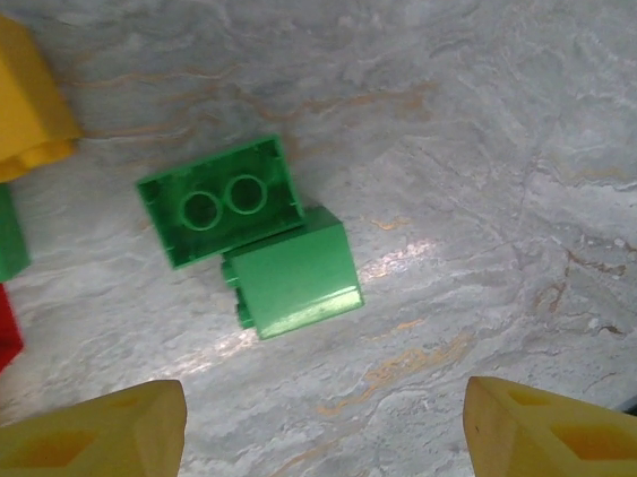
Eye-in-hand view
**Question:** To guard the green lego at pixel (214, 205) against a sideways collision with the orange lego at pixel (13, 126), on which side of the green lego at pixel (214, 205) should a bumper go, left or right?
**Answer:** left

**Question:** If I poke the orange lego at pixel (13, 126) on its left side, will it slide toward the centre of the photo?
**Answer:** yes

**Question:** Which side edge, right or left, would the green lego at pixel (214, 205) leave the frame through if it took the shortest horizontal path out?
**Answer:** left

